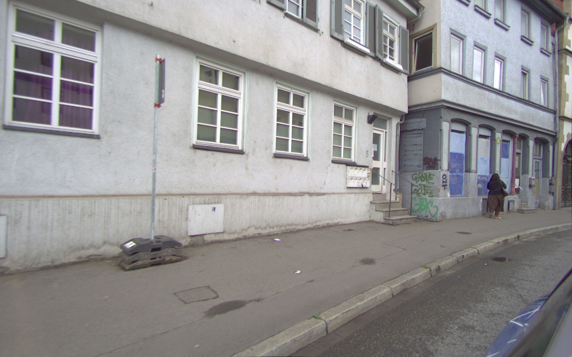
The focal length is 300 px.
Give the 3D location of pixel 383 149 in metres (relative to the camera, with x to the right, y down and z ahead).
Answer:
(3.45, -0.84, 10.12)

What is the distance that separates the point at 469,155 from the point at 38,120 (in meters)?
12.4

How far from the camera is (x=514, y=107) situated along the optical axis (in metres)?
12.6

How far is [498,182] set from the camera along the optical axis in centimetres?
1092

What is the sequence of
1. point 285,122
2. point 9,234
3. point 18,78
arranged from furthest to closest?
1. point 285,122
2. point 18,78
3. point 9,234

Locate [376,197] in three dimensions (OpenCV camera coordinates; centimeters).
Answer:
(310, 70, 976)

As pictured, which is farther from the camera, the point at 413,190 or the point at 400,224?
the point at 413,190

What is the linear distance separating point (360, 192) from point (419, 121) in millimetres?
3932

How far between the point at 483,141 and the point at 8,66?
1389 centimetres

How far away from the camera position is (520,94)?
13.0 metres

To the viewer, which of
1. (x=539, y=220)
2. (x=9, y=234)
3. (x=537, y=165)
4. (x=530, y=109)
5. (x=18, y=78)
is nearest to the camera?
(x=9, y=234)

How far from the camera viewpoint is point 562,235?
8.80 m

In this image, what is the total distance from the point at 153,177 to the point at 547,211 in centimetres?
1621

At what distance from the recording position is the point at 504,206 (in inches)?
425

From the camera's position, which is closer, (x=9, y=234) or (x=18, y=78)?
(x=9, y=234)

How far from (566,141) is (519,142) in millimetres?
4714

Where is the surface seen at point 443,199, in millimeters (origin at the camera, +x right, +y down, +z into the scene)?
(5351, 781, 9834)

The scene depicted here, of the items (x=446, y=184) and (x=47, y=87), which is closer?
(x=47, y=87)

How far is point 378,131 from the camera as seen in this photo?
992 cm

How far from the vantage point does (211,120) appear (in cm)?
592

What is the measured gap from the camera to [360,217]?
29.1ft

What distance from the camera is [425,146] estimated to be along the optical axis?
1050cm

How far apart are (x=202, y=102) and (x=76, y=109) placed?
2.10 m
